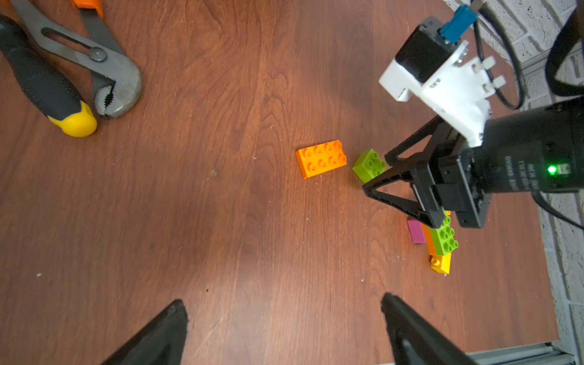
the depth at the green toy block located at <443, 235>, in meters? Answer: It's roughly 0.290 meters from the lens.
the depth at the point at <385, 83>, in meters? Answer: It's roughly 0.192 meters from the lens.
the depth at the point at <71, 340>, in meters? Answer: It's roughly 0.144 meters from the lens.
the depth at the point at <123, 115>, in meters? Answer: It's roughly 0.179 meters from the lens.
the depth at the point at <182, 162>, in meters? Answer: It's roughly 0.192 meters from the lens.
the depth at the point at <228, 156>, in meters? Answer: It's roughly 0.211 meters from the lens.
